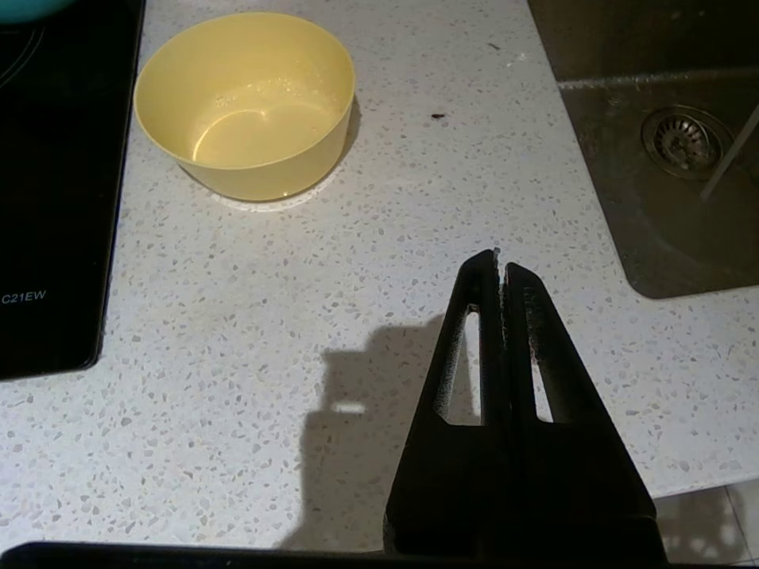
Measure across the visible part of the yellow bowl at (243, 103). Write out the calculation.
Physical size ≈ 12.3 cm
Edge pixels: (137, 85), (349, 122)
Size in the image = √((349 − 137)² + (122 − 85)²) = 215 px
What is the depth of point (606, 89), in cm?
66.3
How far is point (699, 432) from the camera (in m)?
0.27
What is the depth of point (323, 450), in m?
0.26
